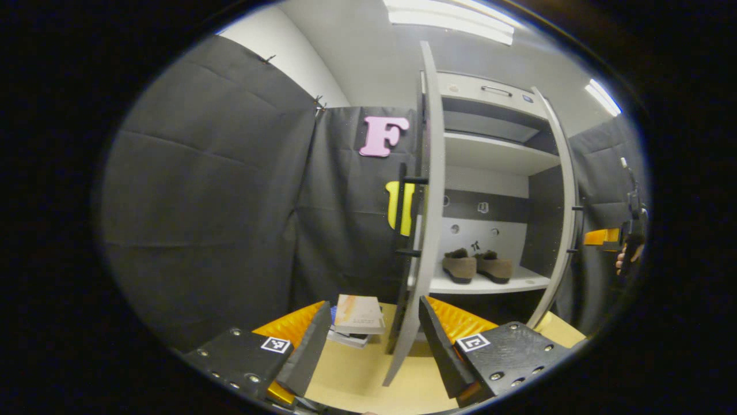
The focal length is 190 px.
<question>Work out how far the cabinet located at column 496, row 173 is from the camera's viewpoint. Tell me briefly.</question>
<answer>Maybe 64.8 cm.</answer>
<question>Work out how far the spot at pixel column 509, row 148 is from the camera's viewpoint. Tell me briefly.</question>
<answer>Maybe 41.5 cm.</answer>
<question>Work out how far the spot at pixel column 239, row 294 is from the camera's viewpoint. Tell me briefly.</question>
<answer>Maybe 59.5 cm.</answer>
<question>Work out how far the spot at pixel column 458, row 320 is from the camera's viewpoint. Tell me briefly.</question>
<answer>Maybe 9.3 cm.</answer>
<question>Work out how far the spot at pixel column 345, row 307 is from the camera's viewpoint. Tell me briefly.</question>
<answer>Maybe 72.7 cm.</answer>
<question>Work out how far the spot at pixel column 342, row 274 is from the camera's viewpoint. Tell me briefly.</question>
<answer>Maybe 99.7 cm.</answer>
